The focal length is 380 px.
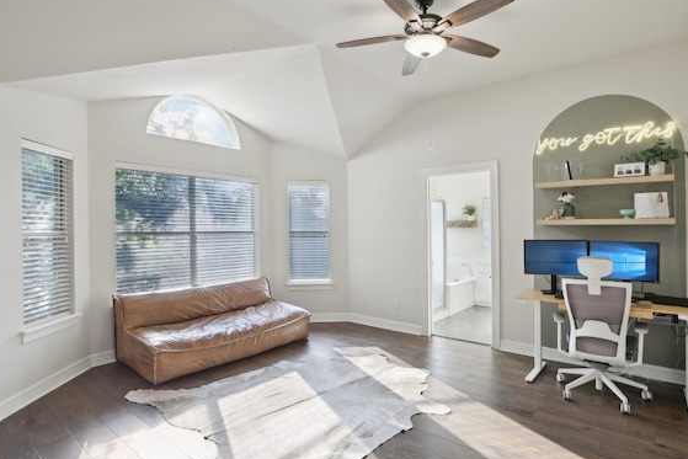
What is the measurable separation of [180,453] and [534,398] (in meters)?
2.65

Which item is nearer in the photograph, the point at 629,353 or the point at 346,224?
the point at 629,353

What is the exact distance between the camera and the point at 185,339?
3.76m

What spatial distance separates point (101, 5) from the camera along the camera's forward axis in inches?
103

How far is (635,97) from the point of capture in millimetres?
3462

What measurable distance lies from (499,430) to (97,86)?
434 cm

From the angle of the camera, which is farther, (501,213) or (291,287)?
(291,287)

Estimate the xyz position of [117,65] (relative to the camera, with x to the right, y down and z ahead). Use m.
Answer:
(-1.76, -1.28, 3.11)

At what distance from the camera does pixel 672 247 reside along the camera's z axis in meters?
3.27

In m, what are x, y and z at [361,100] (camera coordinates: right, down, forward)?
(0.21, -1.51, 4.51)

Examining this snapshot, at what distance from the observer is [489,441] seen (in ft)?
7.97

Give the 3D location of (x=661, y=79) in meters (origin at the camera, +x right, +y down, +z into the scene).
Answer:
(2.87, -1.35, 3.35)

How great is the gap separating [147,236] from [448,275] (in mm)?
4891

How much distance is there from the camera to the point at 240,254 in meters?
5.46

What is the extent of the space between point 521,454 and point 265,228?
4.29 metres

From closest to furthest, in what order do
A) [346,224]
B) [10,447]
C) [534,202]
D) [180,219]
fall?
[10,447] < [534,202] < [180,219] < [346,224]

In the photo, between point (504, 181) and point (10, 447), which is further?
point (504, 181)

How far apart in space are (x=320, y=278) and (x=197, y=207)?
6.53ft

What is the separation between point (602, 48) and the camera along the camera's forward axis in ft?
11.3

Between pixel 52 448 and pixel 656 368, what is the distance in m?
4.79

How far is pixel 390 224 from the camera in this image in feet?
17.2

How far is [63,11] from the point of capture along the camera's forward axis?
259 cm

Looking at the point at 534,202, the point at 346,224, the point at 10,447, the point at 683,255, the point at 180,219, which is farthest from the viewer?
the point at 346,224
